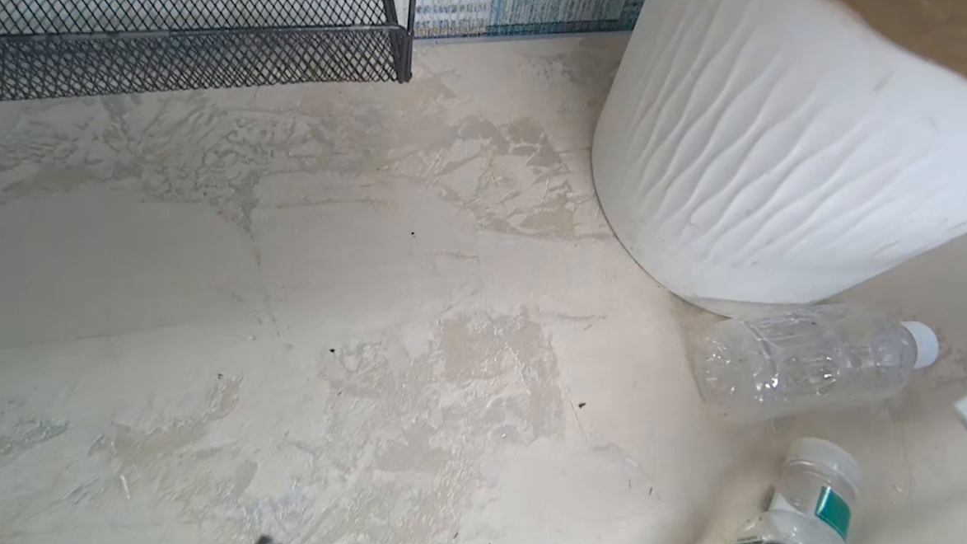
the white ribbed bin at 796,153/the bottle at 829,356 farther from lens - the bottle
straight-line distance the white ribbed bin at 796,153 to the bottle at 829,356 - 14 cm
